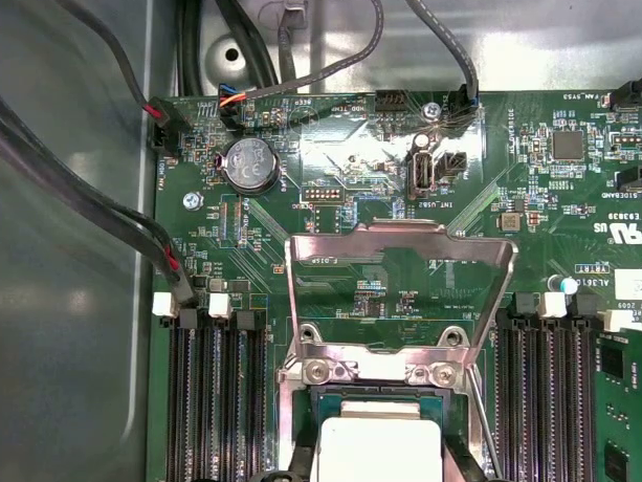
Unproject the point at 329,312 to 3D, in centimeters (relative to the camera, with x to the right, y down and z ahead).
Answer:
(0.3, 2.8, 16.0)

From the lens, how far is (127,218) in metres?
0.120

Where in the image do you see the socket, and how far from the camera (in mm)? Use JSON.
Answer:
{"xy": [378, 395], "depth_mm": 150}

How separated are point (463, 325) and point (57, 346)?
13.4cm

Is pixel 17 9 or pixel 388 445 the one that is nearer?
pixel 17 9

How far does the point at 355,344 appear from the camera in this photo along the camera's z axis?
0.507ft

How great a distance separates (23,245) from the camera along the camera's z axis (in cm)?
10.4

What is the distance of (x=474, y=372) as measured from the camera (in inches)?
5.96

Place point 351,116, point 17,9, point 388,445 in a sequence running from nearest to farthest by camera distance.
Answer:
point 17,9 < point 388,445 < point 351,116

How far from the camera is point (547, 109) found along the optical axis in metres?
0.161

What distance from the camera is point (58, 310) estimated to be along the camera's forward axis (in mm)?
117

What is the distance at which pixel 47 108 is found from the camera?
0.113 m

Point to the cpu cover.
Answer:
(400,238)

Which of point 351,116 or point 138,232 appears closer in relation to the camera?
point 138,232

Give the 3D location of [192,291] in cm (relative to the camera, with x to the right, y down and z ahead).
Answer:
(-4.5, 1.8, 14.4)

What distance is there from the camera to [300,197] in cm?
16.5

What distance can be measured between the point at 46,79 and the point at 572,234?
0.589ft

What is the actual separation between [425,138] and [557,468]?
127 mm
